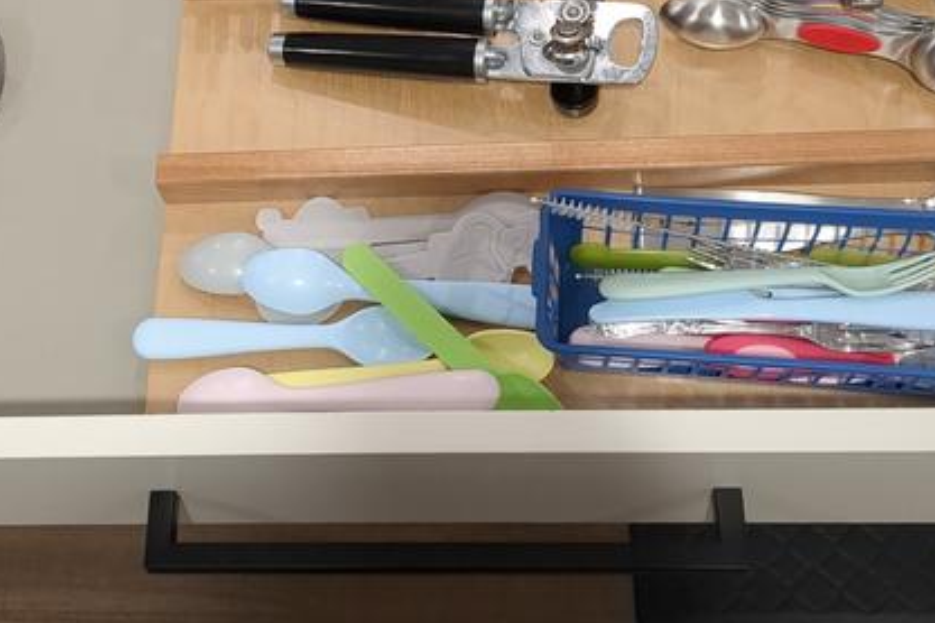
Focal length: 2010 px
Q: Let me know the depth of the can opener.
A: 107.3 cm
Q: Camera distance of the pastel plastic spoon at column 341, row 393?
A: 99.0 cm
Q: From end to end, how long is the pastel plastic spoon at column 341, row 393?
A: 15.8 cm
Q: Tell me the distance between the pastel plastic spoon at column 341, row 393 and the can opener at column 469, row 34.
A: 20.9 cm
